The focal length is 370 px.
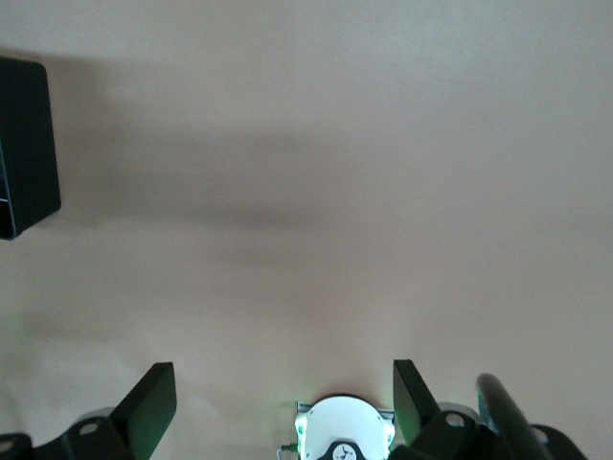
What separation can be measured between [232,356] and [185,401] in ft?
0.530

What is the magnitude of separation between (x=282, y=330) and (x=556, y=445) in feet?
1.888

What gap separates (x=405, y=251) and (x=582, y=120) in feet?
0.934

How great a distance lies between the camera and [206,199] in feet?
1.866

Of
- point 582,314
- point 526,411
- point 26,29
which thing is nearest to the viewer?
point 26,29

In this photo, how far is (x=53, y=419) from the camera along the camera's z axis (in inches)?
31.50

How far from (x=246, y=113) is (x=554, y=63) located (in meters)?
0.396

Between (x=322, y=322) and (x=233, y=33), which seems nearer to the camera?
(x=233, y=33)

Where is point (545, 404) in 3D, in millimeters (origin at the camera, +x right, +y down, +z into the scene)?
(417, 306, 648)

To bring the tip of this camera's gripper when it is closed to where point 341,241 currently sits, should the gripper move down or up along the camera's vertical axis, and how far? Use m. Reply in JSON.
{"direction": "up", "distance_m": 0.044}

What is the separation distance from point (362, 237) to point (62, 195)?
483mm

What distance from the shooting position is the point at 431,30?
45.4 cm

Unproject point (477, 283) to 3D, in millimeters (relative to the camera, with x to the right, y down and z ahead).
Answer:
(262, 80, 573)

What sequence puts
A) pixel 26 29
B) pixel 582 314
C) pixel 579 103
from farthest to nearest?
pixel 582 314 > pixel 26 29 > pixel 579 103

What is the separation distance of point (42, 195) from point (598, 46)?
77.0 centimetres

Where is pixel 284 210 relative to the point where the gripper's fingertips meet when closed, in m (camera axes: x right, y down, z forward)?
(-0.025, -0.092, 0.398)

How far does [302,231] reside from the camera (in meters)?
0.571

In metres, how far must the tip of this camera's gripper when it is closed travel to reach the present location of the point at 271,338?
0.511

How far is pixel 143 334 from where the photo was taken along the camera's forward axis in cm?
68.3

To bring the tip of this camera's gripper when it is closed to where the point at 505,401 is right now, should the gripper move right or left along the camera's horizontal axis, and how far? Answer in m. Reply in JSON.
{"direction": "right", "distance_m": 0.085}

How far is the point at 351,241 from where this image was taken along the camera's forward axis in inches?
22.43

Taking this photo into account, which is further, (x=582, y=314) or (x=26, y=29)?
(x=582, y=314)

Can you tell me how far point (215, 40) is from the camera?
1.585 ft

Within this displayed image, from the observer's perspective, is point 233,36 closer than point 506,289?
Yes

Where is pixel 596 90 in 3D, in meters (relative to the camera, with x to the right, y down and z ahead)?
(0.359, -0.176, 0.459)

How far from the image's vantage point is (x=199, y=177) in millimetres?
556

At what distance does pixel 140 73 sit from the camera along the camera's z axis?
0.508 meters
